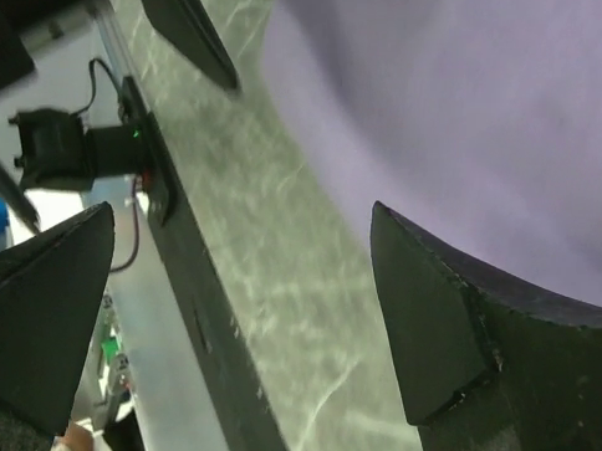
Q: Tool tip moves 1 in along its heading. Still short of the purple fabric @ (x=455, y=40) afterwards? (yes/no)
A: Yes.
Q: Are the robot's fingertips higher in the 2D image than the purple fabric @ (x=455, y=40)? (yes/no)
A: No.
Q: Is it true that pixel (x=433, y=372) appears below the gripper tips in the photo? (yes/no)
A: Yes.
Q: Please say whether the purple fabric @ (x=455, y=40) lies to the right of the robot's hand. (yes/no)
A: Yes.
